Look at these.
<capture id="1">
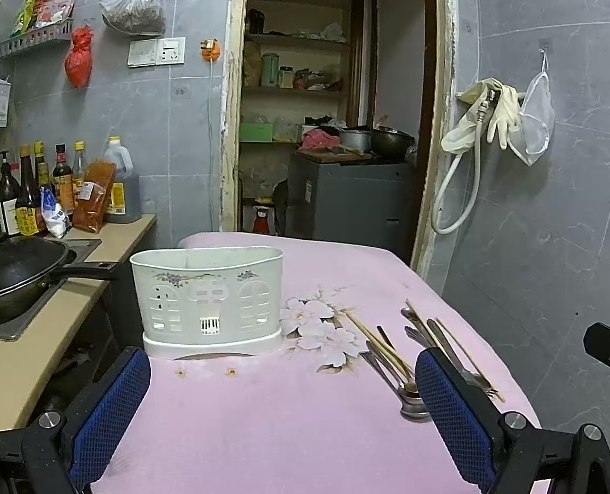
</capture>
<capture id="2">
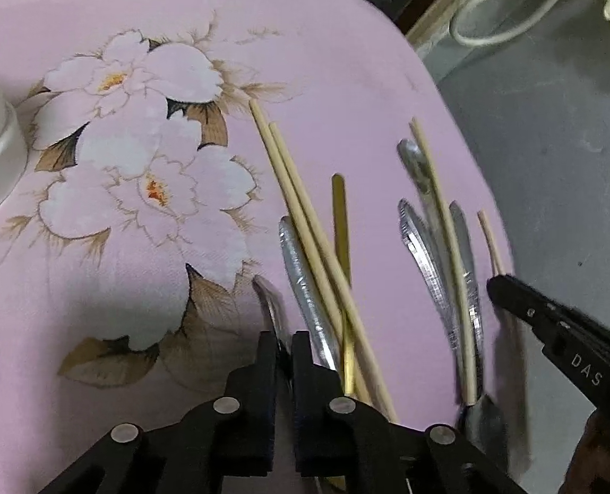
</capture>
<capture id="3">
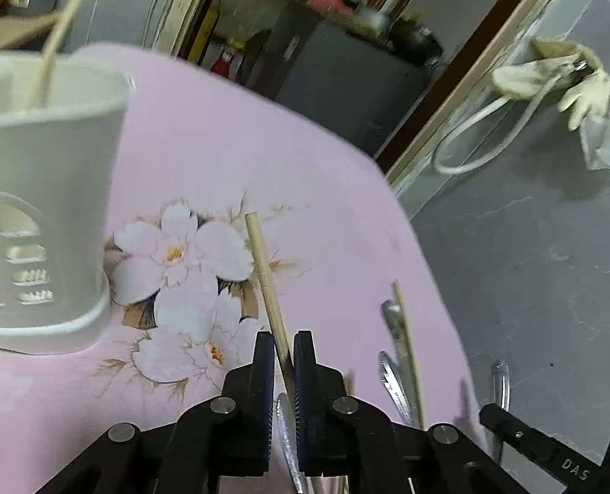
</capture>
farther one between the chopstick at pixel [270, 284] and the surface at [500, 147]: The surface at [500, 147].
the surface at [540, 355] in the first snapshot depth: 27.9in.
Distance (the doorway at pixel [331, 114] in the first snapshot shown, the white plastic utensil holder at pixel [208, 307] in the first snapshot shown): 85.3in.
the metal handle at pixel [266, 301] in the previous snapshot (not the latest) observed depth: 5.1in.
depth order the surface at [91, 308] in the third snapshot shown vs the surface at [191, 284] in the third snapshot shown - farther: The surface at [191, 284] in the third snapshot shown.
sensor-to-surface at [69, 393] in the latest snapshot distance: 4.6in.
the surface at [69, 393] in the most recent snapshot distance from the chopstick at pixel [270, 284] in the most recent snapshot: 4.6in.
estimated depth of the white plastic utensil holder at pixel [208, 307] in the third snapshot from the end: 14.3in.
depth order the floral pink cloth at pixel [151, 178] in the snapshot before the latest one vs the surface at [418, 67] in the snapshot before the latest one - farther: The surface at [418, 67] in the snapshot before the latest one.
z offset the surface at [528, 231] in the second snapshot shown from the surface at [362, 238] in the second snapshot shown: 16.3in.
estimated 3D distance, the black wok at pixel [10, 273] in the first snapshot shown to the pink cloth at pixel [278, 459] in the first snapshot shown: 23.2in.
